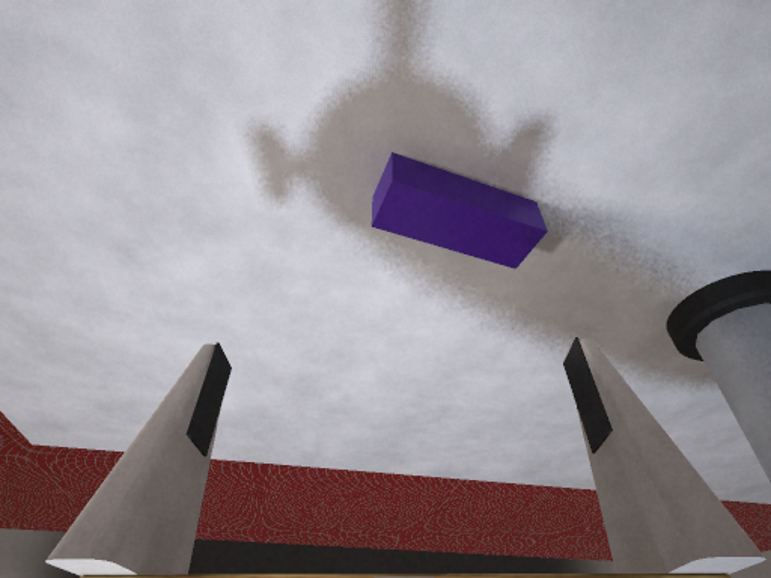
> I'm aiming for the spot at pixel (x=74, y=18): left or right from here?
left
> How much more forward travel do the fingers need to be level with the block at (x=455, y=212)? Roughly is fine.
5 inches
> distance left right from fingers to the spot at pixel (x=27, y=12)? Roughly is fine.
6 inches left
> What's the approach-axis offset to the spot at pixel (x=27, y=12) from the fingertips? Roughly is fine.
6 inches
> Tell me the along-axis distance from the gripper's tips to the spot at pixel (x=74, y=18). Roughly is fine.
6 inches
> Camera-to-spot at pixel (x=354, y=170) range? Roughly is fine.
10 inches
